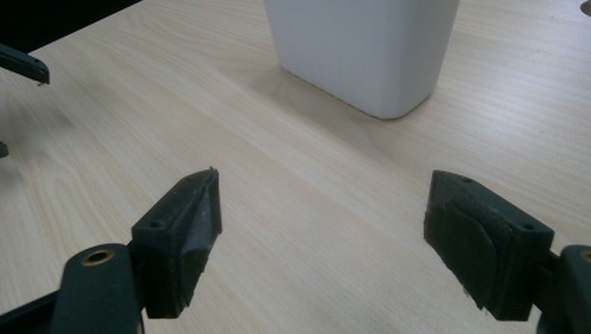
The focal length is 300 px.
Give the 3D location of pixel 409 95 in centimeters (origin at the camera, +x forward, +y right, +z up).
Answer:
(21.4, 8.1, 5.1)

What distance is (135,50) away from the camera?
1.218ft

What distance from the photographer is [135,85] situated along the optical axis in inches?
12.61

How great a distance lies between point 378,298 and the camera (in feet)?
0.506

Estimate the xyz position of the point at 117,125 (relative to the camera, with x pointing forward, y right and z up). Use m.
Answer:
(0.280, -0.164, 0.038)

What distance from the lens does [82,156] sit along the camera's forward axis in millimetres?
260

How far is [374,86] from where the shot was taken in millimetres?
211

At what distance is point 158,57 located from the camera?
1.151 ft

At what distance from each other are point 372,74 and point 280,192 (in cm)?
10.1

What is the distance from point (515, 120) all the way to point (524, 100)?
0.024m

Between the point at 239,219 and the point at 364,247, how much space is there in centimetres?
8.0

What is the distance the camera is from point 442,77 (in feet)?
0.832

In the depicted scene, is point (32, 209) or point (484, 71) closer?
point (32, 209)

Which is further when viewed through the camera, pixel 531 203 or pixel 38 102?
pixel 38 102

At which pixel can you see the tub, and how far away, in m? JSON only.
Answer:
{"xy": [363, 49], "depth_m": 0.195}

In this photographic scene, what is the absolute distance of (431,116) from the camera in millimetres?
228

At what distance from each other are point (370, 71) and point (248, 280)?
15.4 cm

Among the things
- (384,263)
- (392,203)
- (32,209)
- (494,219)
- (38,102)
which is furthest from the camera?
(38,102)
